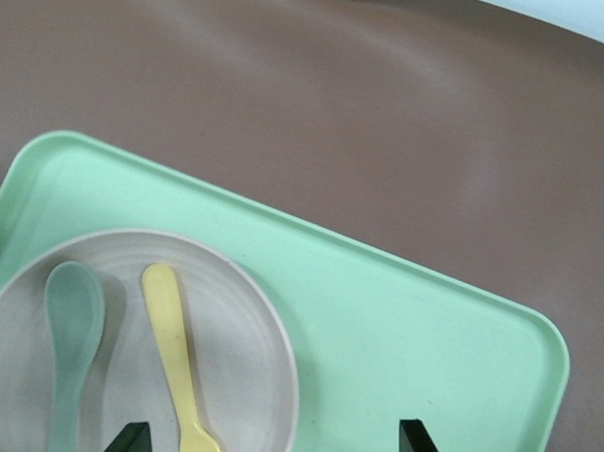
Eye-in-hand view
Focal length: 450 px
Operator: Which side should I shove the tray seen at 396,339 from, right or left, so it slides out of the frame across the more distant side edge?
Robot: right
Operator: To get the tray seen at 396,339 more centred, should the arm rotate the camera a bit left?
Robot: no
